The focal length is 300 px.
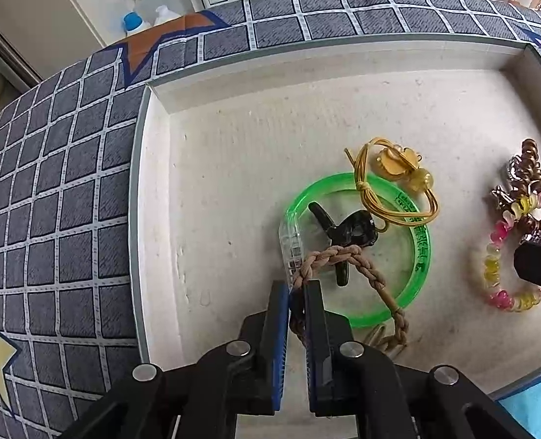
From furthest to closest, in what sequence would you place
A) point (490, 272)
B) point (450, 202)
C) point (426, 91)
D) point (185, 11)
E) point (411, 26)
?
point (185, 11) → point (411, 26) → point (426, 91) → point (450, 202) → point (490, 272)

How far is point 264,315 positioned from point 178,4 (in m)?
1.170

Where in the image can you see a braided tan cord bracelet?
(368, 263)

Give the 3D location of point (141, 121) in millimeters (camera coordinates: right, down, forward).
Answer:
(-80, -59, 168)

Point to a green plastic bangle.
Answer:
(421,263)

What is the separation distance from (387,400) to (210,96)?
19.7 cm

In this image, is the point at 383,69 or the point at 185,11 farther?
the point at 185,11

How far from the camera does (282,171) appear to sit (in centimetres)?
17.5

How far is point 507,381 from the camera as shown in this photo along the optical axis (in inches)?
4.65

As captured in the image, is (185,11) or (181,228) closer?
(181,228)

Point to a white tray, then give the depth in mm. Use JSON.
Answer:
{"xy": [220, 152], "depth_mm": 187}

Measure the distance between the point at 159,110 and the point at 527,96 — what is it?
28.4cm

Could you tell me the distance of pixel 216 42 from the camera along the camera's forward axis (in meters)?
0.220

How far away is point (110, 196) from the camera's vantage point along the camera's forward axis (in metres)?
0.195

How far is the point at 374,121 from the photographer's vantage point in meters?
0.175

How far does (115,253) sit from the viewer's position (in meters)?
0.181

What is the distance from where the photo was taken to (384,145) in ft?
0.504

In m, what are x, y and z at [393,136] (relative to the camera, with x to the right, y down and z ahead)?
(0.075, -0.051, 0.170)

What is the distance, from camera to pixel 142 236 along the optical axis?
0.151 meters

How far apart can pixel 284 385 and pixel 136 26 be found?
1.079 m
